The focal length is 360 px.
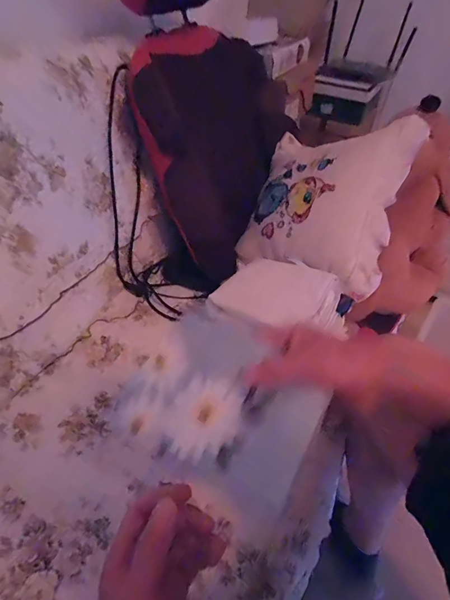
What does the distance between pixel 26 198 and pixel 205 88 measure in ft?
1.445

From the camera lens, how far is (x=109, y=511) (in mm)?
508

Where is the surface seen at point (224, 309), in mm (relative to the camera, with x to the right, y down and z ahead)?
(-1, 15, 595)

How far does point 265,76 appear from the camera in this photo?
889 mm

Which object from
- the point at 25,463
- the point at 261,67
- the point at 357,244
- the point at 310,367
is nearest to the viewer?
the point at 310,367

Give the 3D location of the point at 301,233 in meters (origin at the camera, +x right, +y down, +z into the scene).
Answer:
(0.149, -0.129, 0.703)

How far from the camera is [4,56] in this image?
532 millimetres

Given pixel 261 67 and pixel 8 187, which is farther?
pixel 261 67

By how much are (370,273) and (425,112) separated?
1.661 feet

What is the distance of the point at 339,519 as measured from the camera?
0.720 m

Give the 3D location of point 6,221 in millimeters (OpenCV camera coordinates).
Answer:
(-329, -119, 545)

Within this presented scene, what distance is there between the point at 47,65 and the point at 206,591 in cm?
78.6

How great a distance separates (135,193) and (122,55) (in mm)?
251

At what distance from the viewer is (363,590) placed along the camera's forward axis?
674mm

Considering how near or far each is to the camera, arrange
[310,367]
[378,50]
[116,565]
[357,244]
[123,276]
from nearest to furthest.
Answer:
[116,565], [310,367], [357,244], [123,276], [378,50]

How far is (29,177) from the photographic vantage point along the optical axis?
0.560 meters

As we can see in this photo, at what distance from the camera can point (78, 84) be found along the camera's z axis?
1.981 ft

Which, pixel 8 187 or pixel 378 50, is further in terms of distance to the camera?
pixel 378 50

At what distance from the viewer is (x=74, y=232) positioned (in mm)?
639

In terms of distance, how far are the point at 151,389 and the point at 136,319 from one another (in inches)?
16.42

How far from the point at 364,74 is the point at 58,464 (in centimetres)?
168.1

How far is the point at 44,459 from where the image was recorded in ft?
1.769

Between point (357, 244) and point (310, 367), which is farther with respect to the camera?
point (357, 244)
